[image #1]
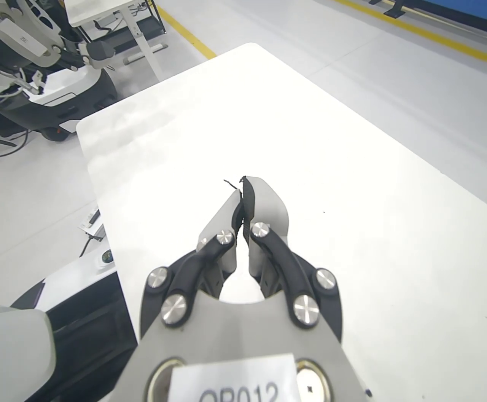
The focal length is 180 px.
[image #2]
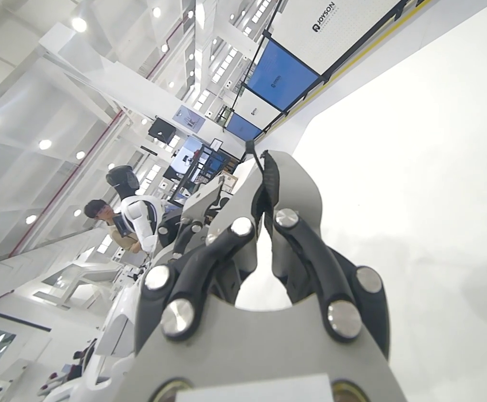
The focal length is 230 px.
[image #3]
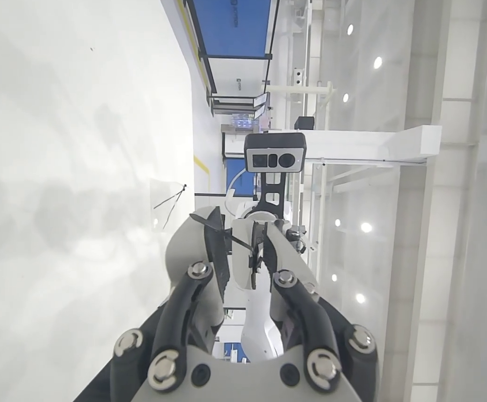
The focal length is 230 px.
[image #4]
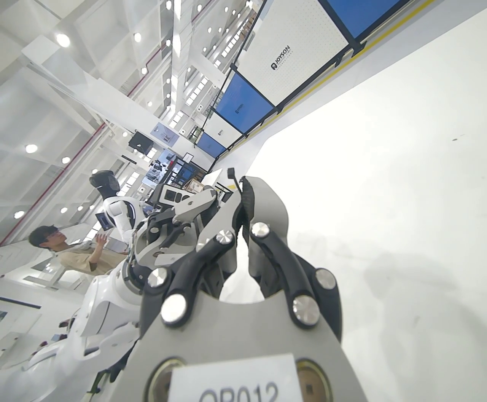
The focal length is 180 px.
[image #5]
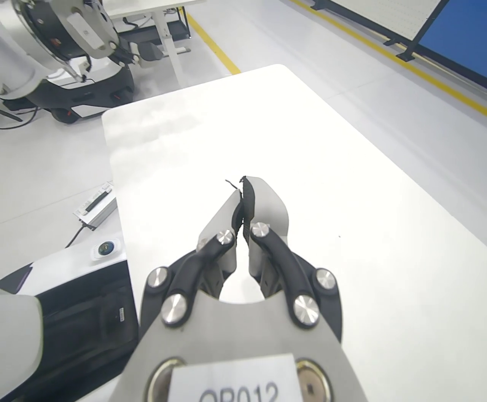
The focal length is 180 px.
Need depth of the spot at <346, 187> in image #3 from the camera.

Maybe 167.0 inches.

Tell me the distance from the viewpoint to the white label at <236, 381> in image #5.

1.8 inches from the camera.

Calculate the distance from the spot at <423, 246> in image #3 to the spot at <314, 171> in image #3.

Around 102.3 inches.

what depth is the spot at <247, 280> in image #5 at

About 11.1 inches.

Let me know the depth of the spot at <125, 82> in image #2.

Somewhere near 159.9 inches.

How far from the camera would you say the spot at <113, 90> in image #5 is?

52.0 inches, roughly.

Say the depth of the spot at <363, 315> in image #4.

6.3 inches from the camera.

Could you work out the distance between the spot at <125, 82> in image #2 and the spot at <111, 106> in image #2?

About 54.1 inches.

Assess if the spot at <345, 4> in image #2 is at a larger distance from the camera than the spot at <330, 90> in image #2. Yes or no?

No

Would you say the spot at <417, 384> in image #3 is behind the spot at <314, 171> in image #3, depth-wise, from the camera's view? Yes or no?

No

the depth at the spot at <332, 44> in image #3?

Approximately 179.9 inches.

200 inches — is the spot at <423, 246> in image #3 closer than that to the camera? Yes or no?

Yes

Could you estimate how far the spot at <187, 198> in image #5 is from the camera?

That's 13.8 inches.

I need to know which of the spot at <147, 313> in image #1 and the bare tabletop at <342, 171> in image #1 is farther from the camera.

The bare tabletop at <342, 171> in image #1 is further away.

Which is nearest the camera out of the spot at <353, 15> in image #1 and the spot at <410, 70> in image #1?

That's the spot at <410, 70> in image #1.

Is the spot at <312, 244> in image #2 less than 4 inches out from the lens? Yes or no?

Yes

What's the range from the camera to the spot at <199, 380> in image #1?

It's about 1.7 inches away.

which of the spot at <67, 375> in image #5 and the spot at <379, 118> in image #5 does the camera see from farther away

The spot at <379, 118> in image #5 lies farther out.

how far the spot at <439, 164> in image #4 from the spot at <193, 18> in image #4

My estimate is 268.7 inches.

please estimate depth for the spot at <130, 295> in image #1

The camera is 10.8 inches from the spot at <130, 295> in image #1.

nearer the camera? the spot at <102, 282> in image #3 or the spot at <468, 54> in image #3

The spot at <102, 282> in image #3 is closer to the camera.

